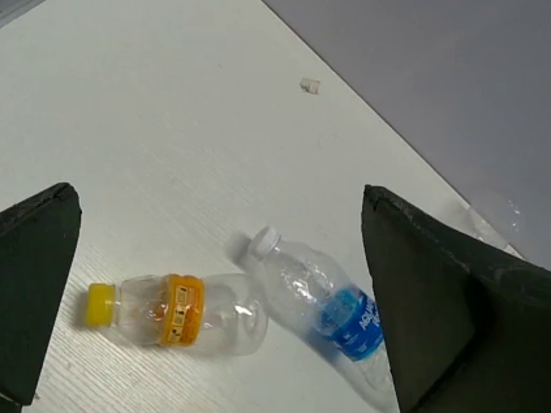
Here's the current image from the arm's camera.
Which way do you shift the gripper sideways to narrow the gap between it and the white cap located at (265, 241)? -> right
Regarding the picture, is the bottle located at (212, 315) down or up from the white cap located at (265, 241)? -> down
Hey, the gripper's getting a bit close to the bottle located at (212, 315) — which way should it scoot sideways to back off? -> right
